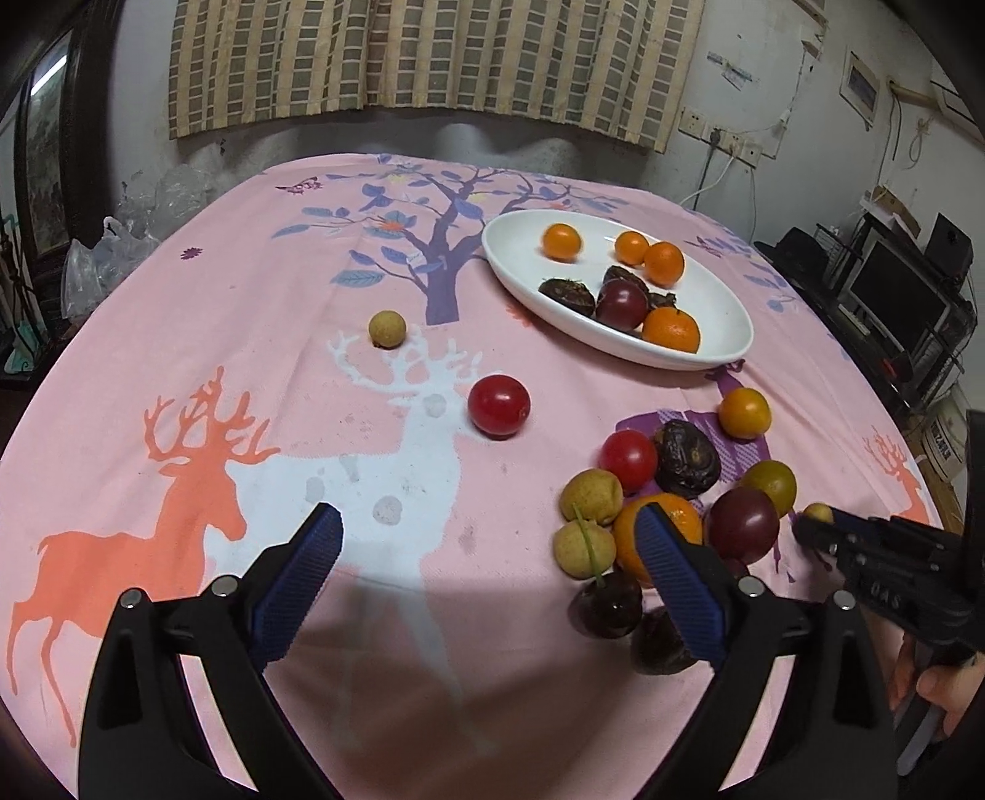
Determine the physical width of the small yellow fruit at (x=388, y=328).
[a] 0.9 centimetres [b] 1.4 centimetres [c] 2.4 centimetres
c
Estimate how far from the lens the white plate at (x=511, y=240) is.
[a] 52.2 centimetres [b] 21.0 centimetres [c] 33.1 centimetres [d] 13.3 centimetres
c
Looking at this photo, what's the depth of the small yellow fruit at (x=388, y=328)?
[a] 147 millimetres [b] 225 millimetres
b
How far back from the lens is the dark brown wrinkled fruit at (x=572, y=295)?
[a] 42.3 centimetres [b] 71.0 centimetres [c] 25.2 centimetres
c
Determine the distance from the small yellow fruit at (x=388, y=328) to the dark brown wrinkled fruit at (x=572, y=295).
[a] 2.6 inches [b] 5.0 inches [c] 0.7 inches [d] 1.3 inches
b
